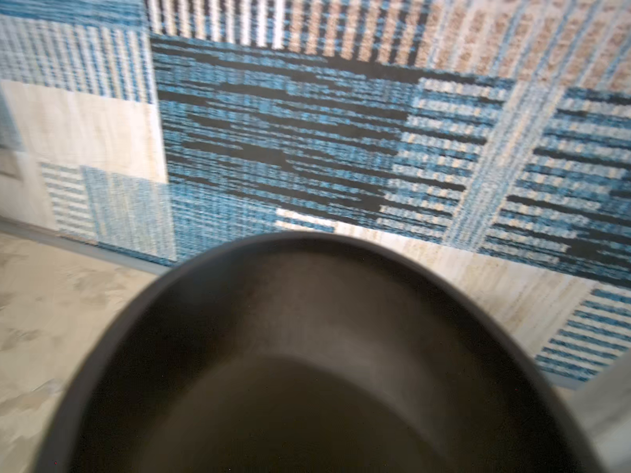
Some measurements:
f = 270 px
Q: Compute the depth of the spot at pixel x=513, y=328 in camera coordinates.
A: About 0.326m from the camera.
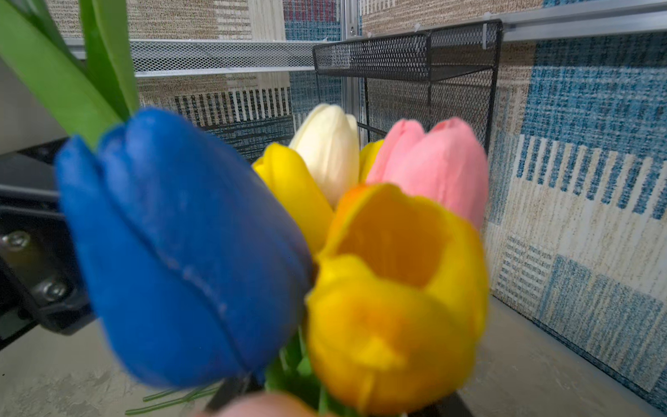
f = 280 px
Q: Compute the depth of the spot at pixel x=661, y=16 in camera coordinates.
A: About 0.234m from the camera.
